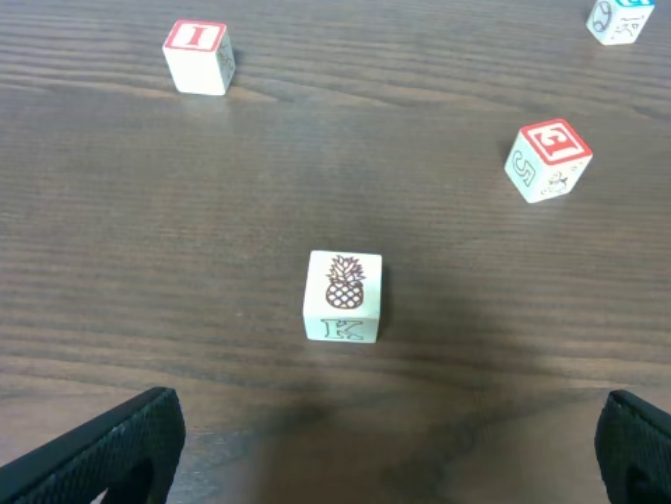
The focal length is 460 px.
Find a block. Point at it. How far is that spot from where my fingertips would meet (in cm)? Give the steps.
Where the fingertips would meet: pixel (382, 413), depth ~ 9.5 cm
Block: pixel (197, 51), depth ~ 25.9 cm
Forward = object depth - fingertip depth = 25.9 - 9.5 = 16.4 cm
Right of the fingertips ~ -10.7 cm
Down from the fingertips ~ -14.9 cm
Straight-line distance = sqrt(forward**2 + right**2 + down**2) = sqrt(16.4**2 + (-10.7)**2 + (-14.9)**2) = 24.6 cm
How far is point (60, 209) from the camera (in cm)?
23.0
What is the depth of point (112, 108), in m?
0.271
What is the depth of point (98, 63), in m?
0.292
